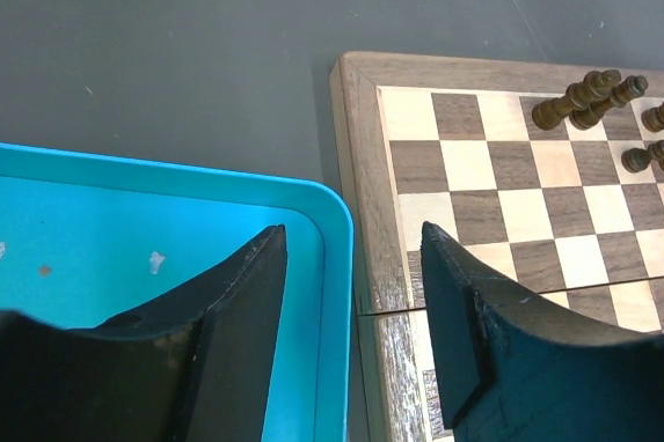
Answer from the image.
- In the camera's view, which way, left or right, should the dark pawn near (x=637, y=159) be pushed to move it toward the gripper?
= left
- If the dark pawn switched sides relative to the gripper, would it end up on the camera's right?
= no
